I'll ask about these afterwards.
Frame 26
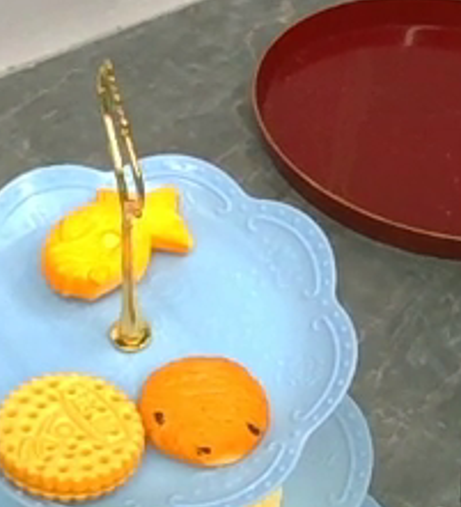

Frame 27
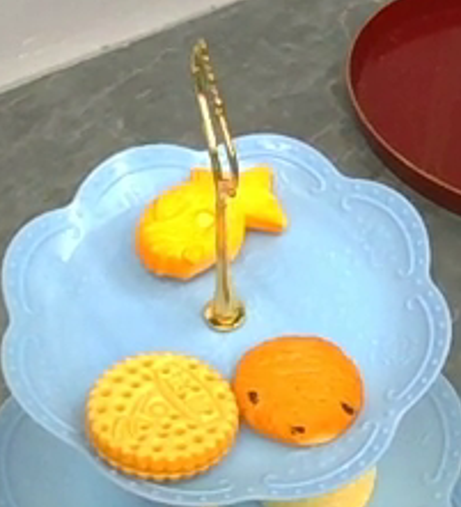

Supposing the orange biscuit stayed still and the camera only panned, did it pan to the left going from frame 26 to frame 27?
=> yes
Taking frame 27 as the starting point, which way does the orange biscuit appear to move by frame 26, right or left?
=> left
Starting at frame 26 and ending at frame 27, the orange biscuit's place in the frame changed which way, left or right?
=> right
